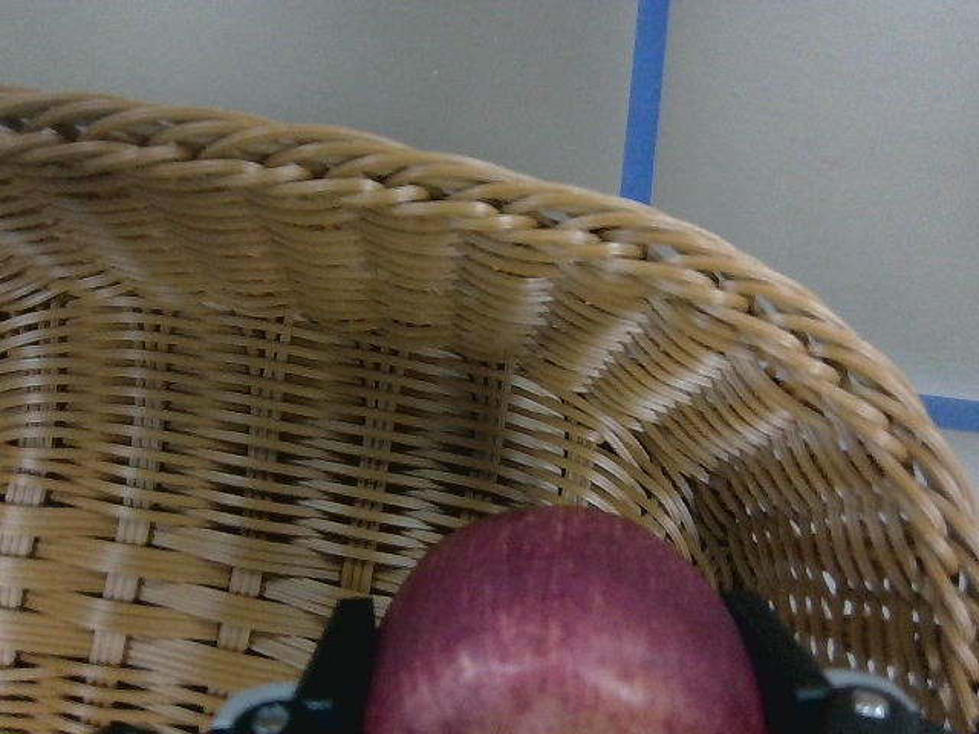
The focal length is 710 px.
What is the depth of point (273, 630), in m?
0.20
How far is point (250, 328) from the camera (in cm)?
20.2
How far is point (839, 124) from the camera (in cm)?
22.8
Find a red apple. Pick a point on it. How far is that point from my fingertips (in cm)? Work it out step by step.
Where the fingertips would meet: at (544, 623), depth ≈ 16.0 cm
Red apple: at (548, 620), depth ≈ 12.2 cm
Ahead = object depth - fingertip depth = 12.2 - 16.0 = -3.8 cm
Right of the fingertips ≈ -0.2 cm
Down from the fingertips ≈ -1.4 cm
Straight-line distance = √(ahead² + right² + down²) = √((-3.8)² + (-0.2)² + (-1.4)²) = 4.1 cm
